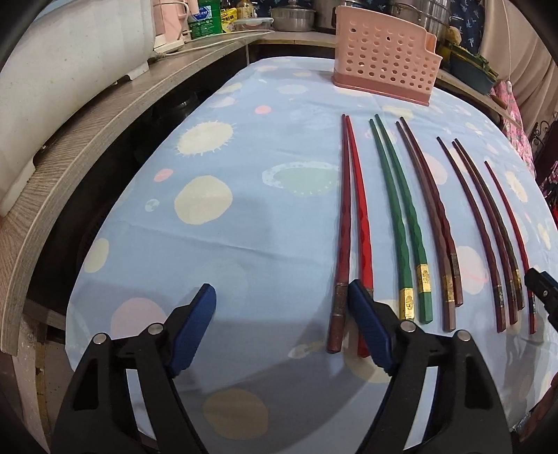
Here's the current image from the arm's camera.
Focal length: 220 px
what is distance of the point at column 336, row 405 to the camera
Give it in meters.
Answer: Approx. 0.081 meters.
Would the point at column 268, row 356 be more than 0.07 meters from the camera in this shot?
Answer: Yes.
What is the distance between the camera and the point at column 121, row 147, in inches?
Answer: Approx. 16.9 inches.
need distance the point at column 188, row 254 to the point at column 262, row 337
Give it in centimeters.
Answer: Approx. 7.2 centimeters.
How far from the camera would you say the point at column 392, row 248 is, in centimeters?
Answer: Approx. 13.1 centimeters.
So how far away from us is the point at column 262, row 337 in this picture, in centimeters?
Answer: Approx. 10.5 centimeters.
